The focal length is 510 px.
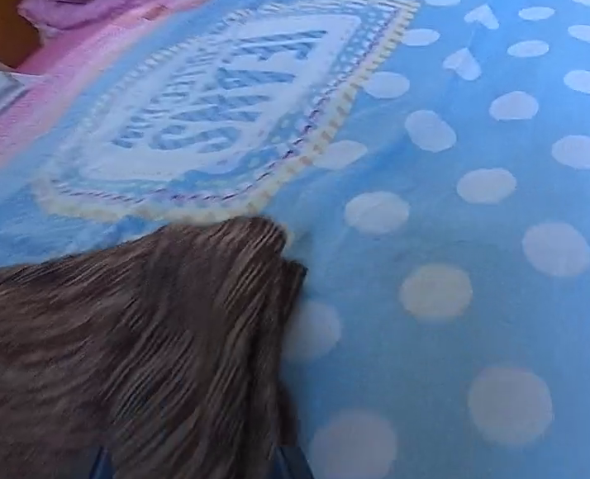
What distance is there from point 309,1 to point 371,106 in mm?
250

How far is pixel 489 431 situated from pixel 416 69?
0.805 ft

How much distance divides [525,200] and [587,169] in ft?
0.14

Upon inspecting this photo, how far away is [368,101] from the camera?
308 mm

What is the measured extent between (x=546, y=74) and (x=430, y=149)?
0.11 metres

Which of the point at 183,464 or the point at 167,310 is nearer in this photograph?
the point at 183,464

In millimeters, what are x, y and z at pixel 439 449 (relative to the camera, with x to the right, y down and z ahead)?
(49, 65, 150)

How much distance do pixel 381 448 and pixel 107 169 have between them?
0.30m

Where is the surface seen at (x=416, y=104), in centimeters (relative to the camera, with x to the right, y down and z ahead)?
(7.5, -8.2, 29.4)

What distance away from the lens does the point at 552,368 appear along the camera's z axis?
0.516 feet

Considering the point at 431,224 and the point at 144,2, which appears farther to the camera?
the point at 144,2

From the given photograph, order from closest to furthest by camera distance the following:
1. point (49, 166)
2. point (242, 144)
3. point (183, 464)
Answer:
point (183, 464) → point (242, 144) → point (49, 166)

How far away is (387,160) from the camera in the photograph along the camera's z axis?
265mm

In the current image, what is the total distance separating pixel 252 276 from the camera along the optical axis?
183 mm

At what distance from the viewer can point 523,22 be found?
0.34 meters

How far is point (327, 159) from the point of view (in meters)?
0.28

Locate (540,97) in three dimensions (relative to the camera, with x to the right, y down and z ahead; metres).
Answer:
(0.148, -0.088, 0.268)

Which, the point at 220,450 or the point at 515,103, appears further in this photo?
the point at 515,103

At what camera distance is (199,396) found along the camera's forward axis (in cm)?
15.4

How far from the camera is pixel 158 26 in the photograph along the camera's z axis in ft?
2.10

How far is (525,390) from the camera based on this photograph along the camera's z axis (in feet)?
0.51

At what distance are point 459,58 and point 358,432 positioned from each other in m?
0.26

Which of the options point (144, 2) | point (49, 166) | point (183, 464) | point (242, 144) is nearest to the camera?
point (183, 464)
